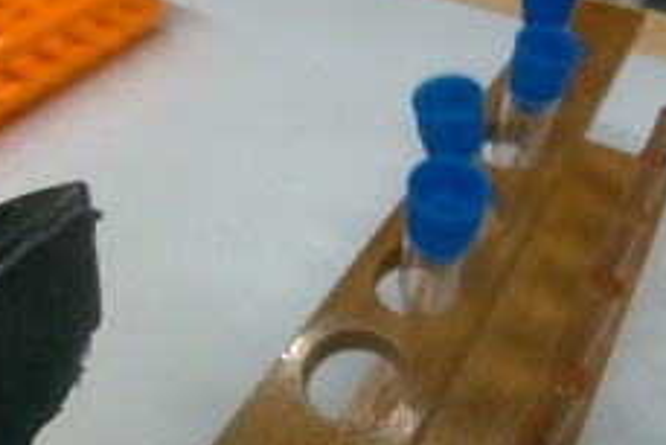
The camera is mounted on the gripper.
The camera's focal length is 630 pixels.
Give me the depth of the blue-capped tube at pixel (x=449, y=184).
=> about 0.13 m
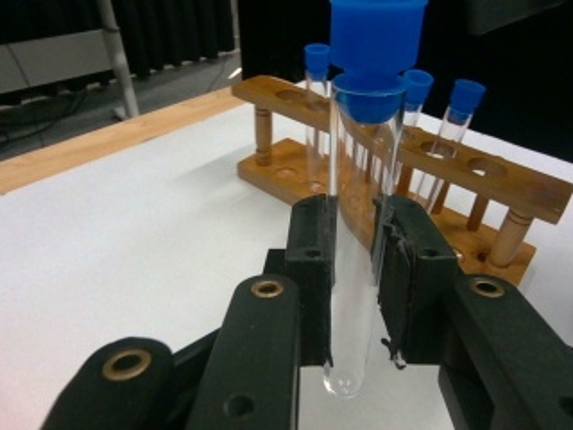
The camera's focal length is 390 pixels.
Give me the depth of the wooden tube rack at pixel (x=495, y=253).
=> about 0.24 m
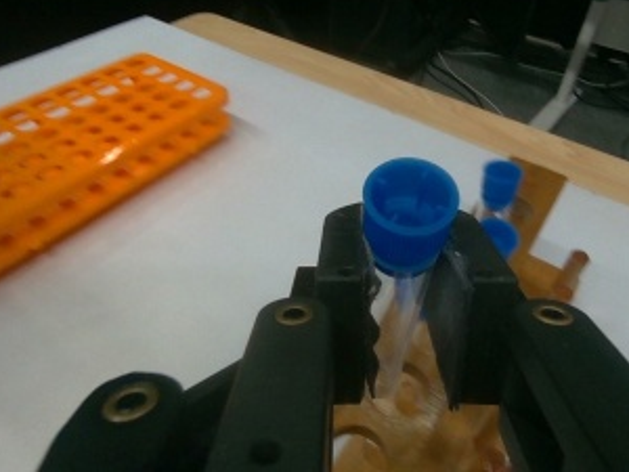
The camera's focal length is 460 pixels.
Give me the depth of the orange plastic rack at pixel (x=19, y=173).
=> about 0.31 m
